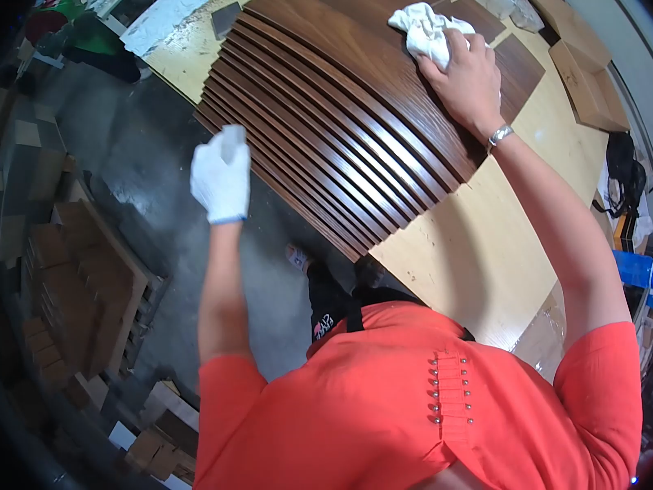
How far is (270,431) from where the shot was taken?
6.58 inches

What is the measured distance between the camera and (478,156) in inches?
10.13

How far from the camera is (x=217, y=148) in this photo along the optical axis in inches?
13.12

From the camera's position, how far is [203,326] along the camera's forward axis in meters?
0.308

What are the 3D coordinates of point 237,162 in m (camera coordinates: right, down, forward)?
(-0.133, -0.122, 0.342)

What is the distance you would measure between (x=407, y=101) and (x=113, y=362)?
2201mm

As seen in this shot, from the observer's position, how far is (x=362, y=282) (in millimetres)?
1290

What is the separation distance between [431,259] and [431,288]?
54 mm

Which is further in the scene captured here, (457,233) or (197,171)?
(457,233)

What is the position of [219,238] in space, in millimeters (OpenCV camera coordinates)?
(-152, -8, 334)

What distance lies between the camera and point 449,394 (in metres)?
0.177

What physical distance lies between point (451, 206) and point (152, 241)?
1.577m

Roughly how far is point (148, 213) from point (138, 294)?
506mm

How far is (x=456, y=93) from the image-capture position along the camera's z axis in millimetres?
215

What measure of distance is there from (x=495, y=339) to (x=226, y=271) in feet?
1.855

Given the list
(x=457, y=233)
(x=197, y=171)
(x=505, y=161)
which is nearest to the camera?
(x=505, y=161)

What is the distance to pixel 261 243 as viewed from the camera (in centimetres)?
127.8

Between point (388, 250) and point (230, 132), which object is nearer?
point (230, 132)

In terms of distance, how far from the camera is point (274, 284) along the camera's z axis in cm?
132.2

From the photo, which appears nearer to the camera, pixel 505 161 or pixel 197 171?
pixel 505 161

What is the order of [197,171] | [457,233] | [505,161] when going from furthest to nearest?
[457,233] → [197,171] → [505,161]

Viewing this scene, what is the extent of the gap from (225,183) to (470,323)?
0.521 m

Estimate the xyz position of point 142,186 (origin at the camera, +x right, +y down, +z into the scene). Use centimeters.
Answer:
(-122.1, -37.1, 129.8)
